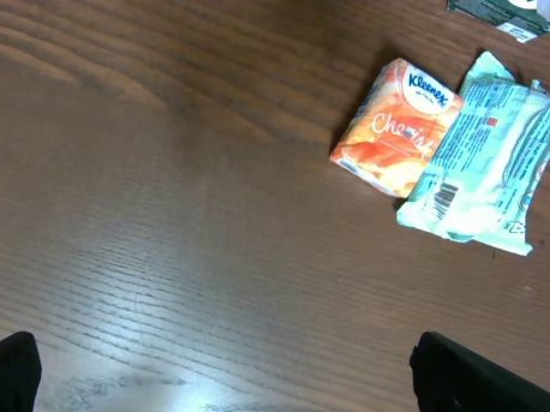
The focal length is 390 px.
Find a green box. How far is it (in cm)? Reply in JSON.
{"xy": [525, 18], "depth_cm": 24.8}
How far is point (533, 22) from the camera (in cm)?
24.9
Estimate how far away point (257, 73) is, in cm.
26.2
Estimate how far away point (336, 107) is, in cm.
26.8
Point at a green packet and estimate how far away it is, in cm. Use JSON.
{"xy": [466, 204], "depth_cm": 24.8}
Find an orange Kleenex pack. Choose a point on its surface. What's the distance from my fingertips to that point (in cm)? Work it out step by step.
Where the fingertips would meet: pixel (217, 355), depth ≈ 9.5 cm
Orange Kleenex pack: pixel (410, 108), depth ≈ 24.0 cm
Forward = object depth - fingertip depth = 24.0 - 9.5 = 14.5 cm
Right of the fingertips ≈ 11.7 cm
Down from the fingertips ≈ -10.1 cm
Distance = √(forward² + right² + down²) = √(14.5² + 11.7² + (-10.1)²) = 21.2 cm
